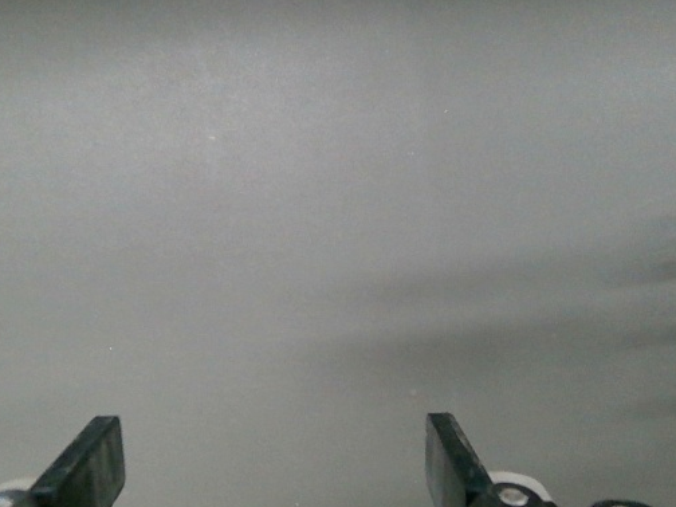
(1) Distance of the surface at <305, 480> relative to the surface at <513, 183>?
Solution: The distance is about 388 mm.
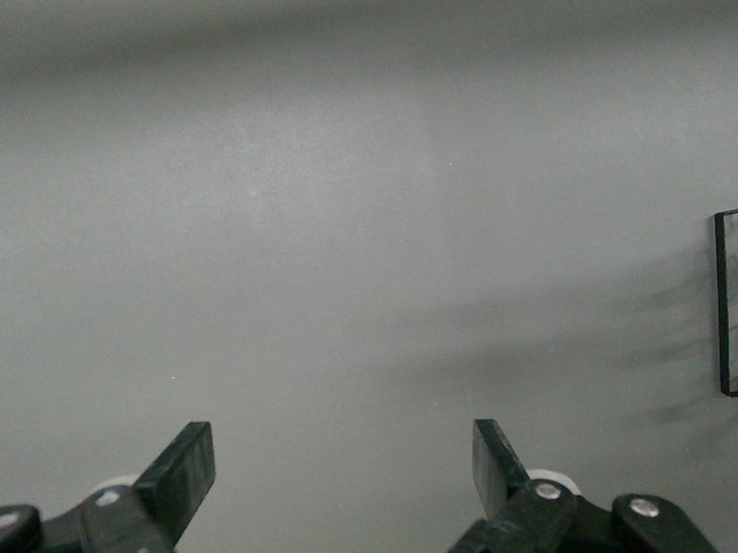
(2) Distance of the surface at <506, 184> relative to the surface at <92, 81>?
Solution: The distance is about 492 mm.
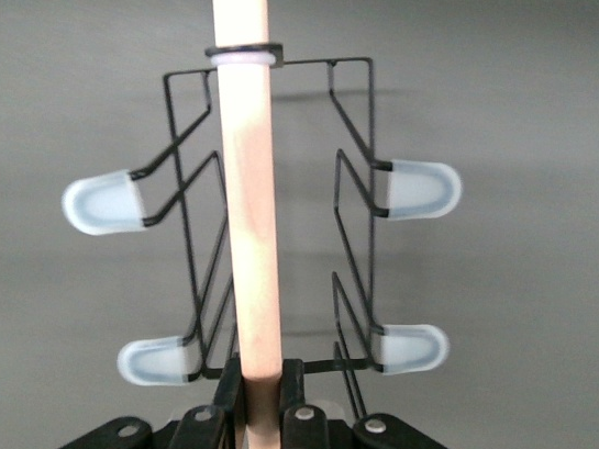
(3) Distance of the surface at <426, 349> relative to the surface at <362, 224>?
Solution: The distance is about 262 mm.
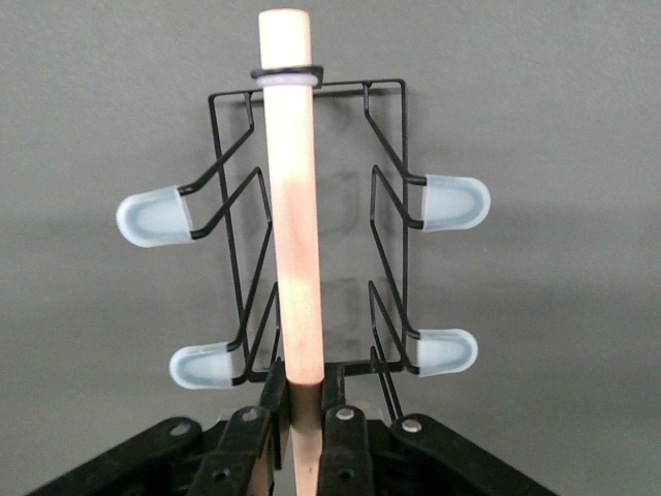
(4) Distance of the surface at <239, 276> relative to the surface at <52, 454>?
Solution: The distance is about 271 mm.
